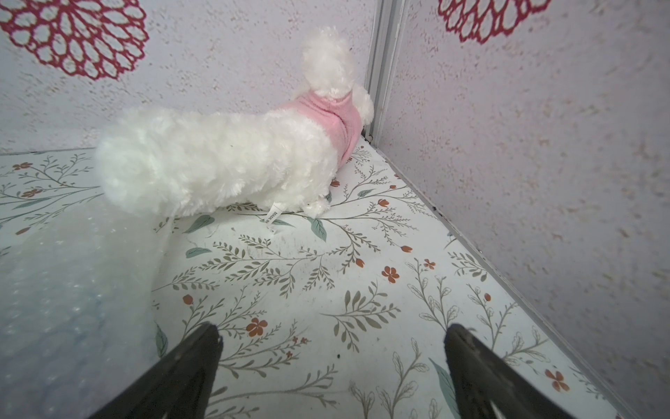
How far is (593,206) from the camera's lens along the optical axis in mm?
212

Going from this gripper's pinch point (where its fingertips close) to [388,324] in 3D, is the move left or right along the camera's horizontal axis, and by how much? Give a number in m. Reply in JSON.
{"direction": "right", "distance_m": 0.046}

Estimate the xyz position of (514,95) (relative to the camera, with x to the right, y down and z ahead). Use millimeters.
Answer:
(205, -115, 262)

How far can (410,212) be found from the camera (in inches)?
11.98

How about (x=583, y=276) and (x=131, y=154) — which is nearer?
(x=131, y=154)

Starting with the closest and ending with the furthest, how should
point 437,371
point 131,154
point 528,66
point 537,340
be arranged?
point 131,154
point 437,371
point 537,340
point 528,66

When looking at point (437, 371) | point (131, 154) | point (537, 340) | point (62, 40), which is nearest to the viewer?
point (131, 154)

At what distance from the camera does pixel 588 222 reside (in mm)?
217

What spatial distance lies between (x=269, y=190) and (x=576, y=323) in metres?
0.329

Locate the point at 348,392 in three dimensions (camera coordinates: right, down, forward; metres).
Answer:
(0.011, 0.118, 0.158)

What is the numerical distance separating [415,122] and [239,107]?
32.7 cm

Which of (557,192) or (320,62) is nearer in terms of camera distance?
(320,62)

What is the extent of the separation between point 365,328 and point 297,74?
42.1 cm

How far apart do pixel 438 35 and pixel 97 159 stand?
0.423m

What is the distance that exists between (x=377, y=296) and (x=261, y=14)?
0.430 meters

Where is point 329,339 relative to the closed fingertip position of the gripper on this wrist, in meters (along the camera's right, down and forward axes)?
(-0.003, 0.046, 0.086)

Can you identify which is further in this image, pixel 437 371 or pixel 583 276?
pixel 583 276

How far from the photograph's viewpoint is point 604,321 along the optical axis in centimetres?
21.5

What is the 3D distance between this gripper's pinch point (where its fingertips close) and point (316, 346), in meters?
0.096

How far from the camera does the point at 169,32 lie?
355 millimetres

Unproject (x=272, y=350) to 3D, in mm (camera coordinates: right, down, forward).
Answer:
(-44, 100, 173)

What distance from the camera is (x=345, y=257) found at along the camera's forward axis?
0.792 ft

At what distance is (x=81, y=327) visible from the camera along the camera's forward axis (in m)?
0.110

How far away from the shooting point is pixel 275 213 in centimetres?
25.6

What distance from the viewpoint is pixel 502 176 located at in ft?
0.937

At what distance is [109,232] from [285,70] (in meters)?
0.376

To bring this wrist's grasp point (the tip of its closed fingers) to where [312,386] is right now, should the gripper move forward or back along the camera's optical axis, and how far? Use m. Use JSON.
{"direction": "forward", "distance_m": 0.063}
